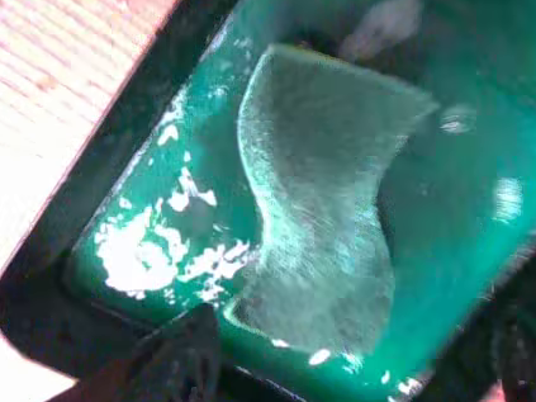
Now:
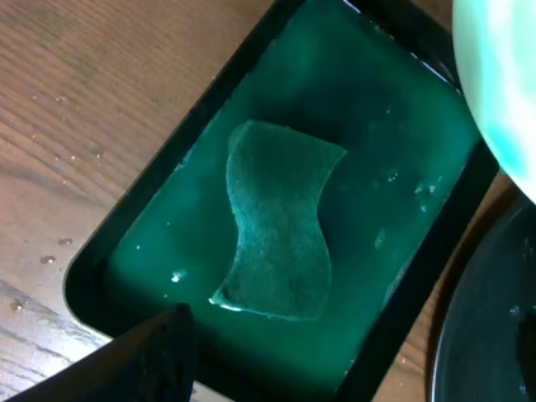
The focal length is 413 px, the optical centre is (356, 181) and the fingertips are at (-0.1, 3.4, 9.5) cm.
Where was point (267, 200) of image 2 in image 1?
[300, 182]
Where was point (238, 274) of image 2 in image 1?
[261, 285]
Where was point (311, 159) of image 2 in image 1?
[372, 115]
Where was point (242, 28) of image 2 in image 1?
out of view
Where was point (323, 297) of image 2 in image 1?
[382, 320]
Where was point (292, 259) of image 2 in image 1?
[334, 272]
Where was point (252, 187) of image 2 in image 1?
[278, 160]
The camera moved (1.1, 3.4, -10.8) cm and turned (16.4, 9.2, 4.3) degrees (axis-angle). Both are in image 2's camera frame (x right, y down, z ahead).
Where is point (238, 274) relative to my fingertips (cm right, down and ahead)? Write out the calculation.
Same point in image 1: (261, 285)
Lens distortion: small
With the camera's turn undone = (261, 285) rotated by (-16.4, -9.2, -4.3) degrees = (184, 447)
Disparity in y = 447 - 274 = 173 px
Pixels from centre = 447 - 181 = 266 px
Depth = (focal length * move down - pixels from centre * move ahead) / disparity = (413 * 3.4 - 266 * (-10.8)) / 173 = (1404.2 - (-2872.8)) / 173 = 4277 / 173 = 24.7 cm
Right of the camera = (x - centre x) * depth / focal length = (238 - 356) * 24.7 / 413 = -7.1 cm
Down from the camera = (y - centre y) * depth / focal length = (274 - 181) * 24.7 / 413 = 5.6 cm
From the fingertips = (right, down, depth) - fingertips = (-7.1, 5.6, 24.7) - (-0.1, 3.4, 9.5) = (-7.0, 2.2, 15.2) cm
If I closed now, would that point be between the fingertips? no
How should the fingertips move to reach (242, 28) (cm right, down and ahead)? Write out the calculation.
Same point in image 1: out of view, so can't triangulate
Depth ≈ 28.2 cm
Right of the camera = (x - centre x) * depth / focal length = (242 - 356) * 28.2 / 413 = -7.8 cm
Down from the camera = (y - centre y) * depth / focal length = (28 - 181) * 28.2 / 413 = -10.4 cm
From the fingertips = (right, down, depth) - fingertips = (-7.8, -10.4, 28.2) - (-0.1, 3.4, 9.5) = (-7.7, -13.8, 18.7) cm
If I closed now, would that point be between the fingertips? no
